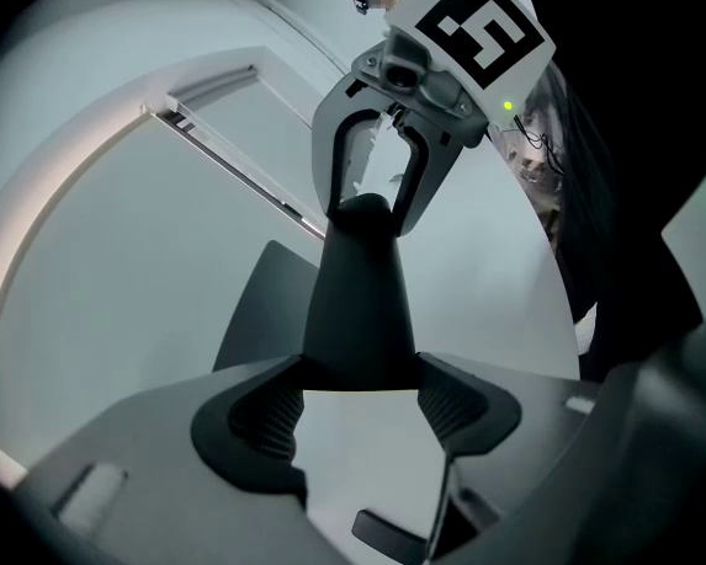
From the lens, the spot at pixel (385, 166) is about 0.87 meters away.
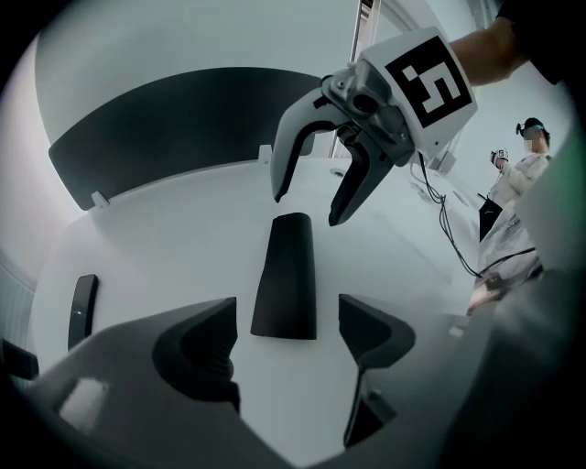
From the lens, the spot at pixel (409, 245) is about 0.24 meters away.
